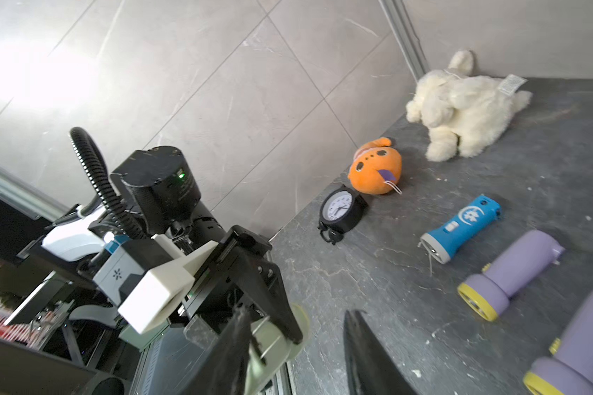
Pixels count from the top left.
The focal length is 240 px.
- Quick sanity check: is the blue flashlight at column 460, row 227 closer than 53 cm to the end effector tips? Format: JSON
- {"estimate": true}
- Checking alignment with the orange plush fish at column 376, row 169: does the arm go left or right? Format: JSON
- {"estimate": "right"}
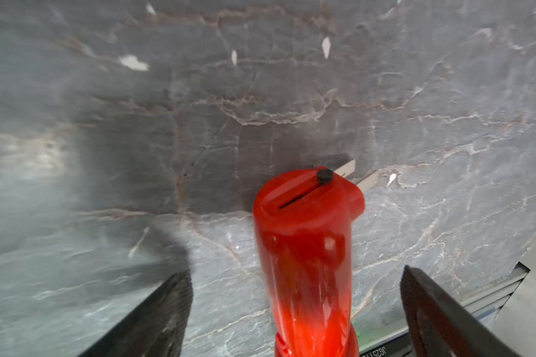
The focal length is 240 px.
- Quick sanity check: is the flashlight at column 303, row 250 closer than 4 cm to the end effector tips? Format: JSON
- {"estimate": true}
- Checking alignment with the plug at column 346, row 167: does the arm go left or right? Format: JSON
- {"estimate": "right"}
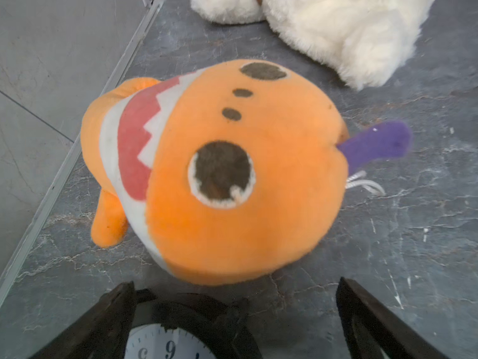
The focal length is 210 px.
- Quick sanity check: is the white clock dial at column 169, row 352 closer than 10 cm to the end effector tips? Format: JSON
- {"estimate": true}
